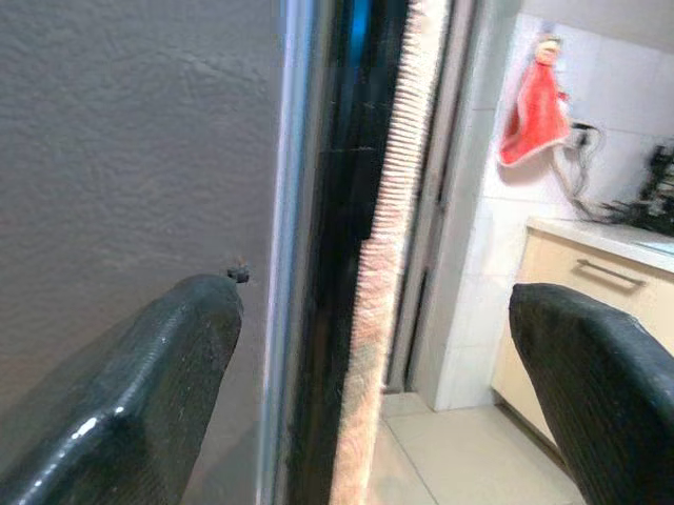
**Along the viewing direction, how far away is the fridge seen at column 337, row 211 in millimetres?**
approx. 123 mm

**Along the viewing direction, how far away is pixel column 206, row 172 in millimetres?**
approx. 108 mm

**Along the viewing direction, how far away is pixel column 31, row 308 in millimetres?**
approx. 105 mm

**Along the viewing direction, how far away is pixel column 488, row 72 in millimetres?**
approx. 1119 mm

